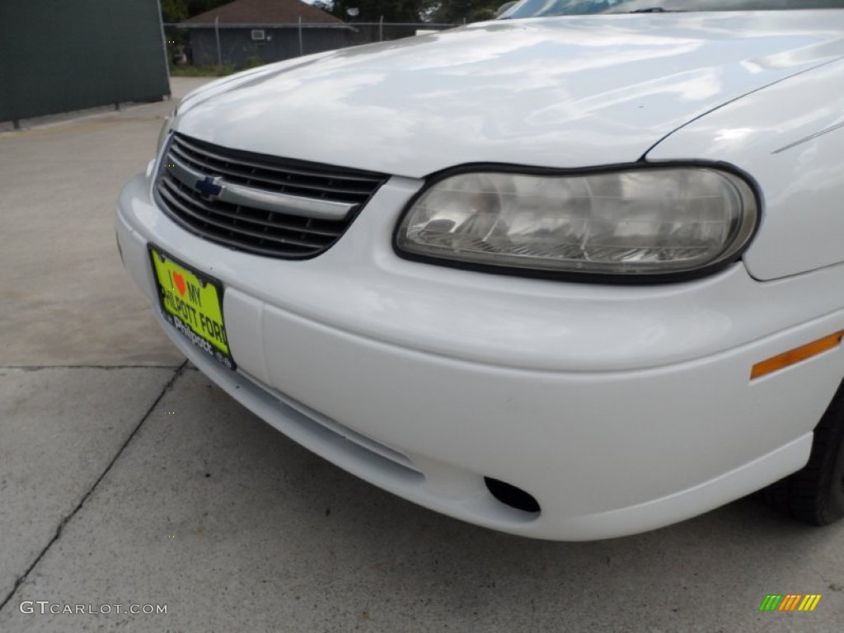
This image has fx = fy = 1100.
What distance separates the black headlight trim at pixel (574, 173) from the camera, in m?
1.51

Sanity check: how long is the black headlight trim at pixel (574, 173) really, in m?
0.50

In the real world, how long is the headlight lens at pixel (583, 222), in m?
0.49

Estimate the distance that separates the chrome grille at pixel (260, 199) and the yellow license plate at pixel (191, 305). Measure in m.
0.25

